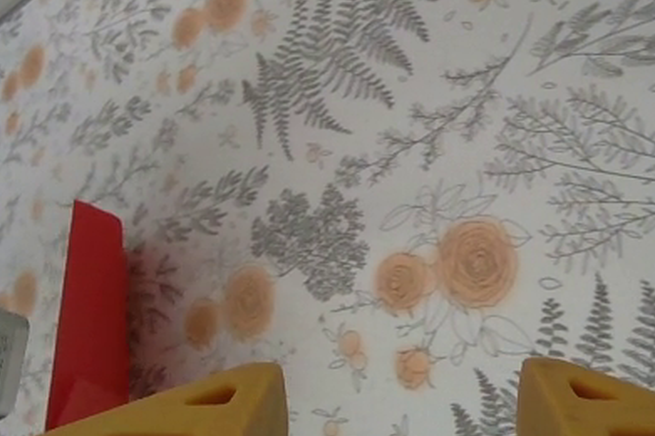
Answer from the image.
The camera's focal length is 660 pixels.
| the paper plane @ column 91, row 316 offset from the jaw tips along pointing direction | 23 centimetres |
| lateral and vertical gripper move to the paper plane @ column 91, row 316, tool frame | Left 18 centimetres / down 18 centimetres |
